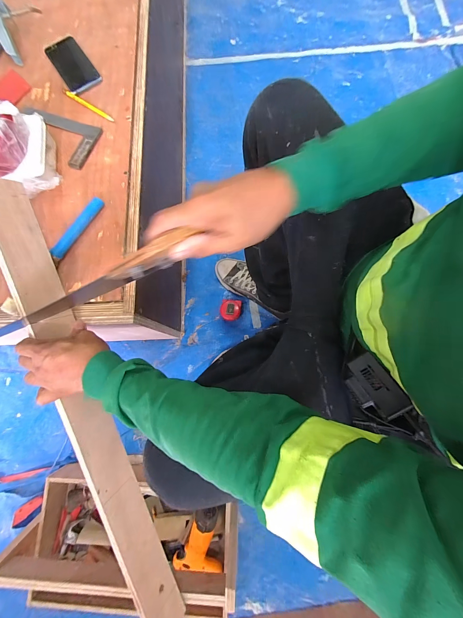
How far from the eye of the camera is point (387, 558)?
0.139 metres

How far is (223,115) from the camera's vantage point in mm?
914

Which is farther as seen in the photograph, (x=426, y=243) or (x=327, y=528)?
(x=426, y=243)

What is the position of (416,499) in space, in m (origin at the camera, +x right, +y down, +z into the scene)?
(0.107, 0.110, 0.142)

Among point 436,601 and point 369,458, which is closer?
point 436,601

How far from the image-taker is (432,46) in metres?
0.900

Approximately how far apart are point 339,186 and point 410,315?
162 mm

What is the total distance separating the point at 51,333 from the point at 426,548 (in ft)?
1.570

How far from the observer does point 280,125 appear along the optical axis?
0.356 meters

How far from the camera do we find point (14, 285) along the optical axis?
0.368 metres

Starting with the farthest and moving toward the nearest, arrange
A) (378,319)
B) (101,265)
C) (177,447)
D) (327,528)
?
(101,265) → (378,319) → (177,447) → (327,528)

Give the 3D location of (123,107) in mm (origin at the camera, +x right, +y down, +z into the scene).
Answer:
(-230, -428, 525)

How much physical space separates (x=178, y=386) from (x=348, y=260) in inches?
13.27

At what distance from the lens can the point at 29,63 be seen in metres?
0.562

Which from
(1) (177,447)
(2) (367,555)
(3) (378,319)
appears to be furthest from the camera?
(3) (378,319)

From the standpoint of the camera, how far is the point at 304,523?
0.182 m

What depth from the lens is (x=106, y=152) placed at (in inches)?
19.99

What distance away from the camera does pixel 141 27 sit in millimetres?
568

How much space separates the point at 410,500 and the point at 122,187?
0.587 metres

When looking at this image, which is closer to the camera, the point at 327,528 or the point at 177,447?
the point at 327,528

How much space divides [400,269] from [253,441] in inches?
9.85

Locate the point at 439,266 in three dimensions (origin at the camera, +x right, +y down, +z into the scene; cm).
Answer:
(20.4, -4.2, 24.1)

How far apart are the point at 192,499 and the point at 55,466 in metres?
0.610
